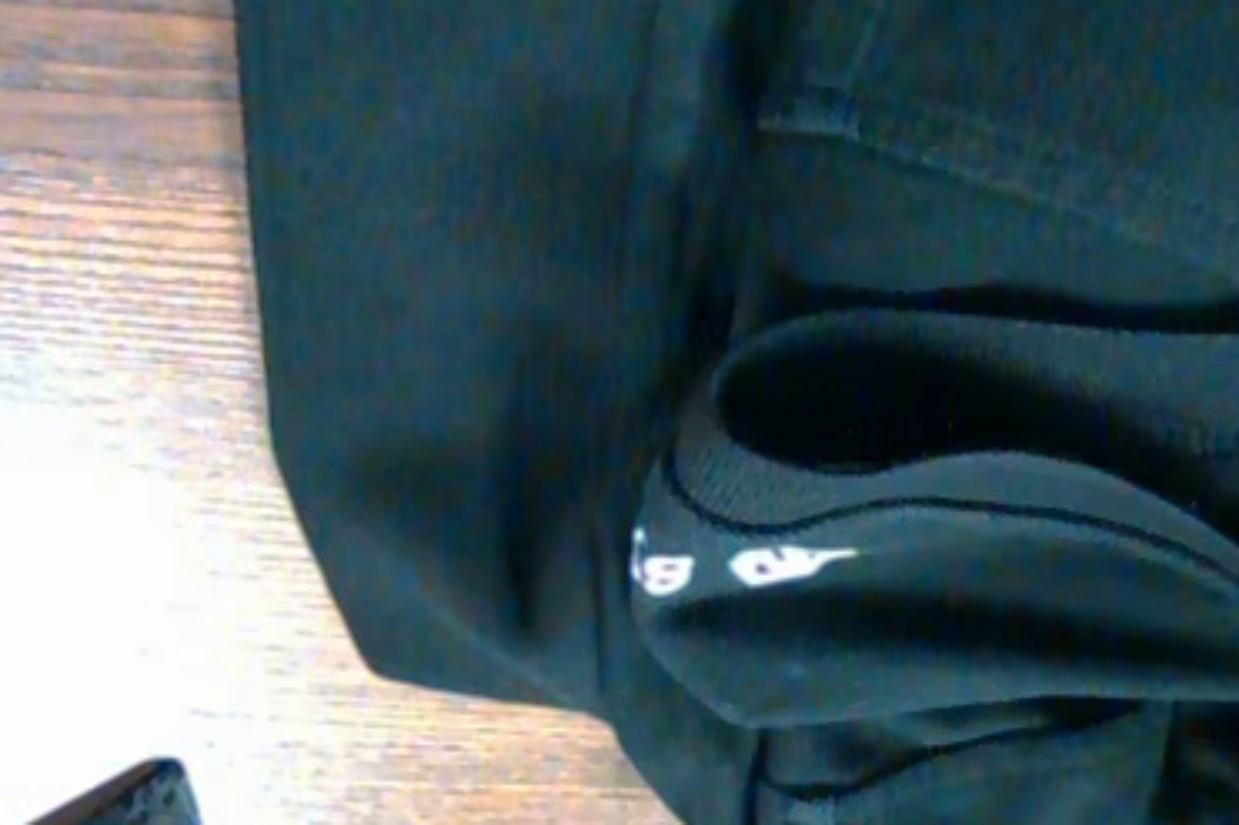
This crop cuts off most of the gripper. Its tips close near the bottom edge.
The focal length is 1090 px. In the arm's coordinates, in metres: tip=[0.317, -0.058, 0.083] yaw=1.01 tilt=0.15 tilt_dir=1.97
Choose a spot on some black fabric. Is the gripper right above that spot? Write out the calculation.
Black fabric: at (1036, 262)
Where the gripper would land: (690, 484)
Gap right in the picture: about 0.055 m
Gap up in the picture: about 0.032 m
Picture right, in the arm's axes = (cos(yaw), sin(yaw)) = (cos(1.01), sin(1.01)) = (0.532, 0.847)
Picture up, in the arm's axes = (-sin(yaw), cos(yaw)) = (-0.847, 0.532)
Move = gap right * picture right + gap up * picture up = 0.055 * (0.532, 0.847) + 0.032 * (-0.847, 0.532) = (0.002, 0.064) m
Goal = tip + move = (0.317, -0.058) + (0.002, 0.064) = (0.319, 0.006) m
Length of the move = sqrt(0.002^2 + 0.064^2) = 0.064 m
Lined up (within 0.02 m)? 0.064 >= 0.02, so no
